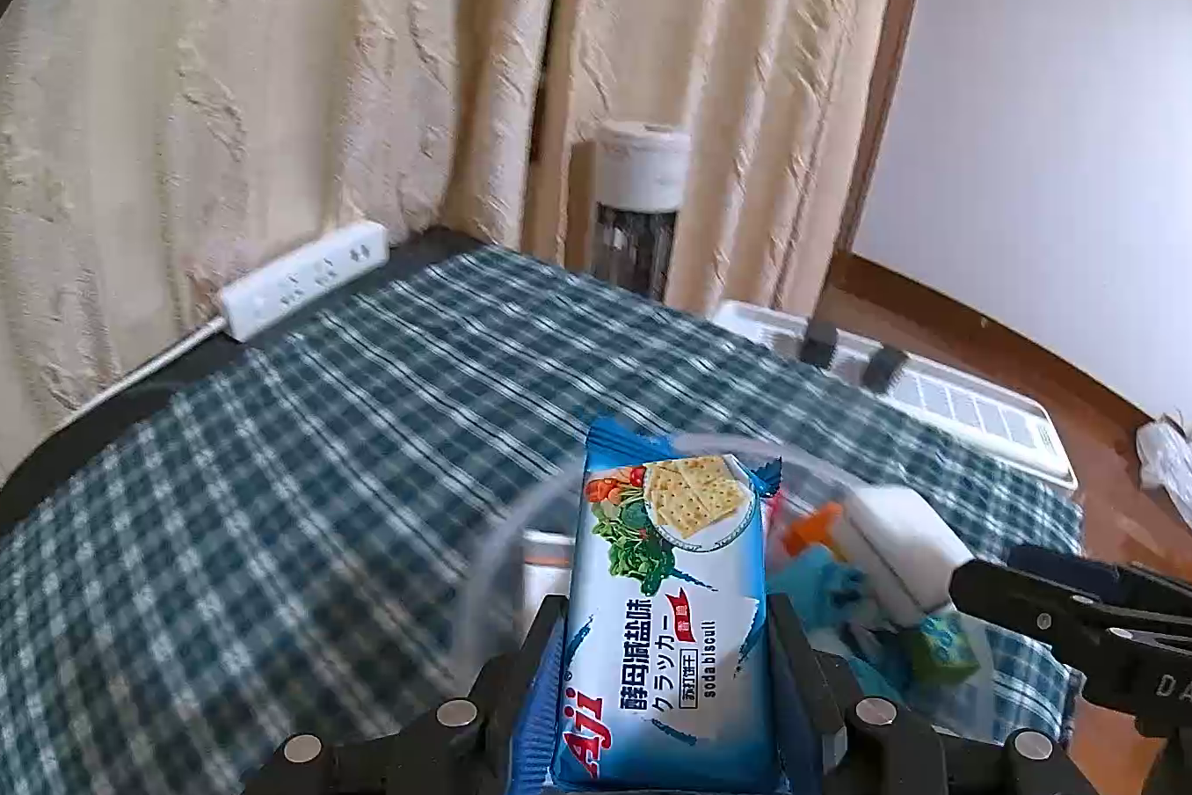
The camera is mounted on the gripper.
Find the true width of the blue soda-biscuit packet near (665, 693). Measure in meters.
approximately 0.042 meters
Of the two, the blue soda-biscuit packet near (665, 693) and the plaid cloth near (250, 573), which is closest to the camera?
the blue soda-biscuit packet
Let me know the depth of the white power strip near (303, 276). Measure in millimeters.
approximately 394 millimeters
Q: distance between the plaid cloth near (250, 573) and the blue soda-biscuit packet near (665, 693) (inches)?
approximately 9.7 inches
